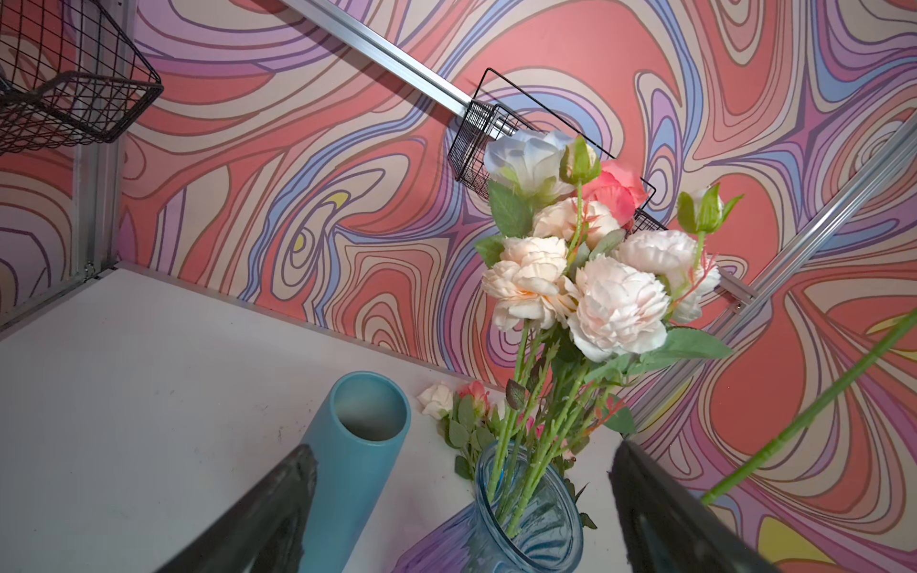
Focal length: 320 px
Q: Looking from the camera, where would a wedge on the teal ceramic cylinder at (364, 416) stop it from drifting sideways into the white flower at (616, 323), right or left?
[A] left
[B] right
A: [B] right
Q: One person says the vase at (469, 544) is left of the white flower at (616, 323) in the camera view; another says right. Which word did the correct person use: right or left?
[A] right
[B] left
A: [B] left
